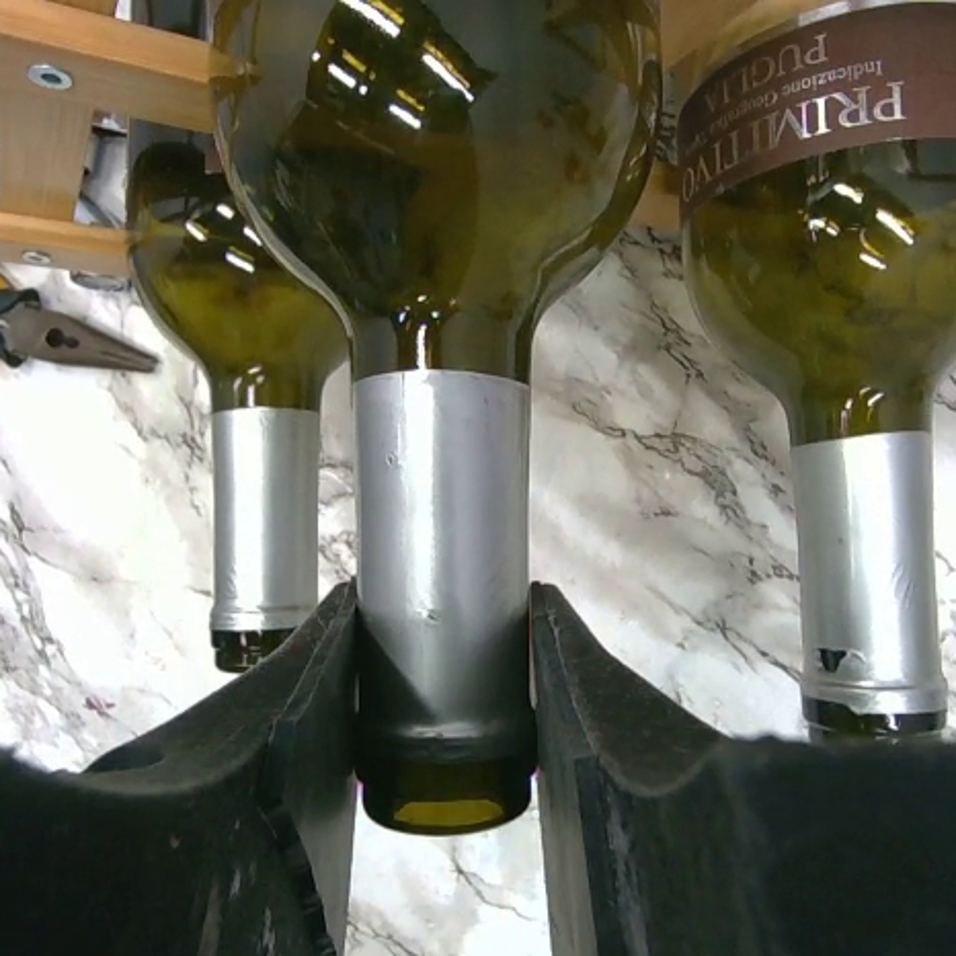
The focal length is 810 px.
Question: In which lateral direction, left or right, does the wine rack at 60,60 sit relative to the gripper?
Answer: left

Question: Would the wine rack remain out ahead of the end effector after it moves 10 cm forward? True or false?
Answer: False

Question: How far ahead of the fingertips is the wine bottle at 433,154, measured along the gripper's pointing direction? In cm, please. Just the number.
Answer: 2.8

